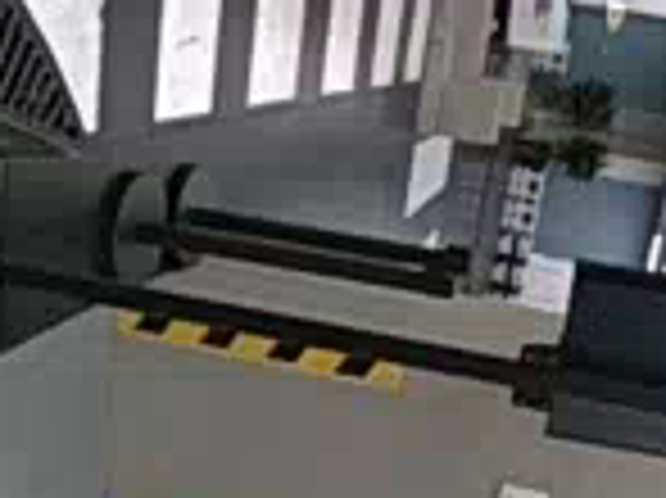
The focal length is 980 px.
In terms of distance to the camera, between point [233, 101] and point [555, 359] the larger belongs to point [233, 101].
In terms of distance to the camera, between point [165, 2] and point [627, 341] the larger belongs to point [165, 2].
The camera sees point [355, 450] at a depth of 2.6 meters.
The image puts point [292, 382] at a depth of 2.6 meters.
